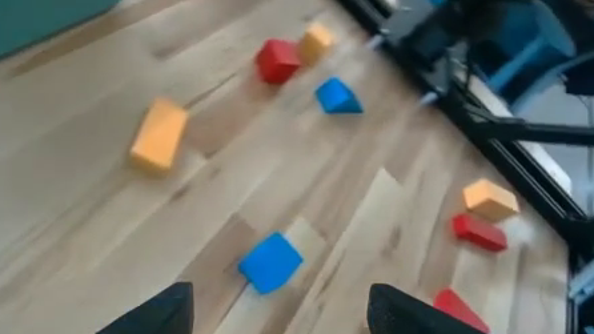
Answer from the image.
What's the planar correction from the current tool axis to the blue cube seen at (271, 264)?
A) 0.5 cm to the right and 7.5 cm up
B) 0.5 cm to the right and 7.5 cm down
B
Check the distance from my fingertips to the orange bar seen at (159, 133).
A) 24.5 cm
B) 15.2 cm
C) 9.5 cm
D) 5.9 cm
A
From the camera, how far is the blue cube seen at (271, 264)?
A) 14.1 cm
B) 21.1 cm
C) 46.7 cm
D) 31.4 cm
D
